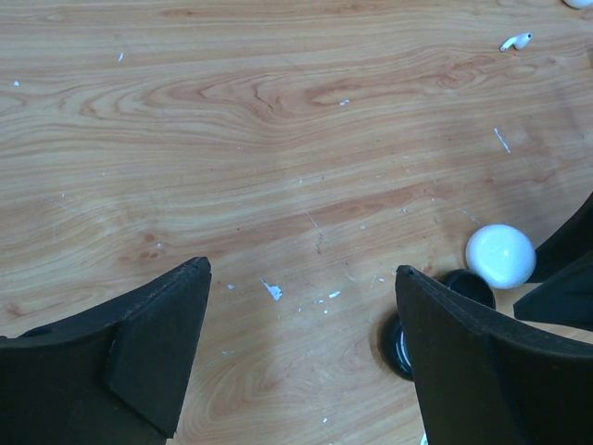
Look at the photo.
What left-right shift would put the TCP in line with the white case at pixel (500, 256) (millimeters)? Tell me briefly.
Something like 148 millimetres right.
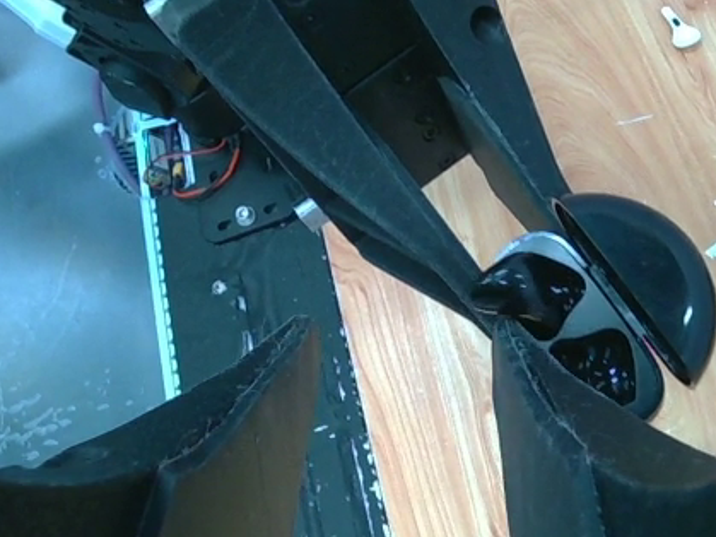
What left-right shift would put the TCP in line with the case at pixel (617, 339) (millimeters)? Tell me briefly.
Something like 45 millimetres right.
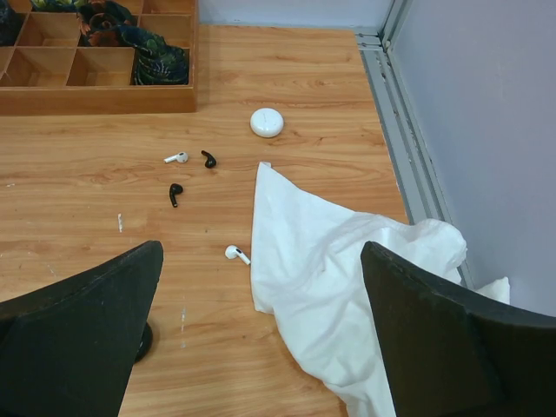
What left-right shift would put the TCP in line with the white earbud at pixel (175, 158) (millimeters)? Tell me briefly.
Something like 133 millimetres left.
